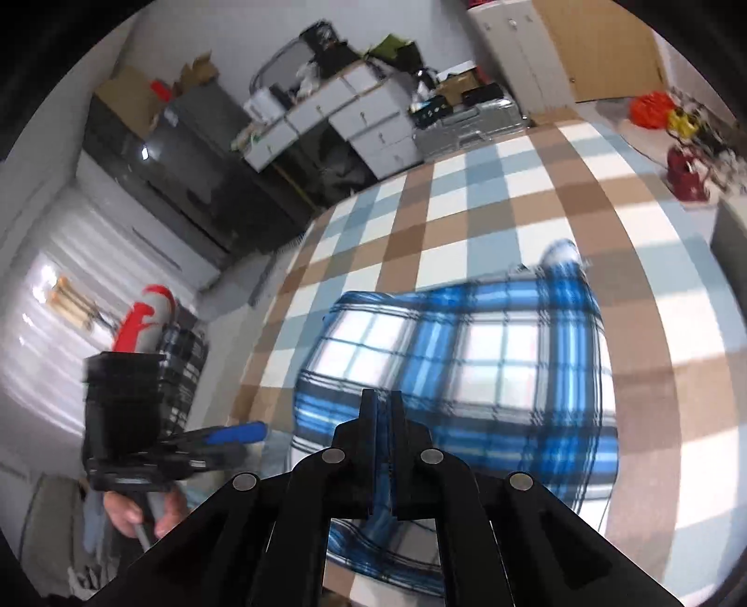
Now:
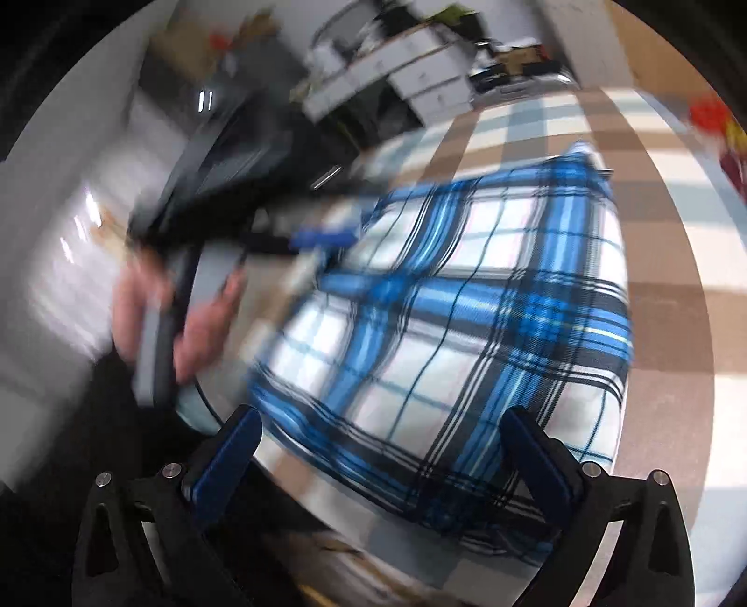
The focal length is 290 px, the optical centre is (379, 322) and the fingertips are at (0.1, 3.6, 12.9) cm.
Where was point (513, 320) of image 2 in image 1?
[534, 464]
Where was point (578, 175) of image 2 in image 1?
[574, 296]
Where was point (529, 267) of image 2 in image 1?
[546, 407]
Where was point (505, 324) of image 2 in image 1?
[527, 469]
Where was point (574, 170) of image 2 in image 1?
[570, 290]
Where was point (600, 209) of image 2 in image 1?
[595, 334]
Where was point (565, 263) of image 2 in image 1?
[576, 400]
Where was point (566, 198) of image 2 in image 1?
[567, 325]
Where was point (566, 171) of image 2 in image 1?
[563, 291]
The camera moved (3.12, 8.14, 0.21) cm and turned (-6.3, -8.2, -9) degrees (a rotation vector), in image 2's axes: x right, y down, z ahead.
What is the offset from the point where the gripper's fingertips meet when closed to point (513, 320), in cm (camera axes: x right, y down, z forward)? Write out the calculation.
Same point in image 1: (534, 464)
Lens distortion: too large to triangulate
Depth by eye ≈ 13.0 cm
Right of the camera ≈ 6.5 cm
Down from the camera ≈ -0.1 cm
From the fingertips = (right, down, depth) − fingertips = (6.5, -0.1, 13.0) − (0.1, 3.6, 12.9) = (6.4, -3.7, 0.1) cm
Between the fingers? no
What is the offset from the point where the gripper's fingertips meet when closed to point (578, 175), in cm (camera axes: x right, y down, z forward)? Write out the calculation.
Same point in image 1: (574, 296)
Lens distortion: too large to triangulate
Depth by eye ≈ 13.5 cm
Right of the camera ≈ 12.8 cm
Down from the camera ≈ -9.4 cm
From the fingertips = (right, down, depth) − fingertips = (12.8, -9.4, 13.5) − (0.1, 3.6, 12.9) = (12.7, -13.0, 0.6) cm
Between the fingers? no
